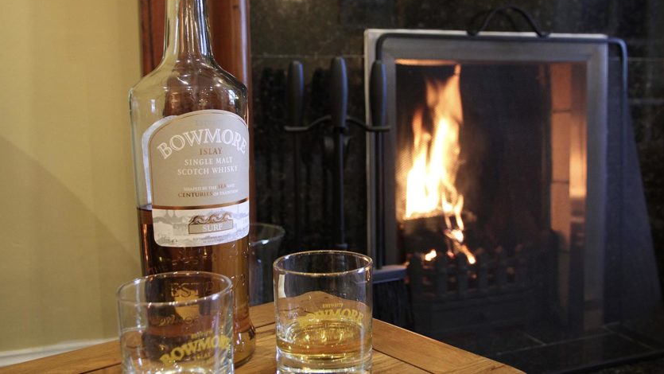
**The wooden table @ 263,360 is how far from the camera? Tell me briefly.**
The wooden table @ 263,360 appears at a camera distance of 863 mm.

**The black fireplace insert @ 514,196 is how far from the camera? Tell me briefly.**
The black fireplace insert @ 514,196 appears at a camera distance of 1821 mm.

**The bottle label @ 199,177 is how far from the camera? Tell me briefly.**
The bottle label @ 199,177 appears at a camera distance of 829 mm.

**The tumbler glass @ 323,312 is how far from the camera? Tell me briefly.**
The tumbler glass @ 323,312 appears at a camera distance of 827 mm.

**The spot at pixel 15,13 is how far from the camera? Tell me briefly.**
The spot at pixel 15,13 appears at a camera distance of 1499 mm.

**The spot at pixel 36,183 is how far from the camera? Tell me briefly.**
The spot at pixel 36,183 appears at a camera distance of 1536 mm.

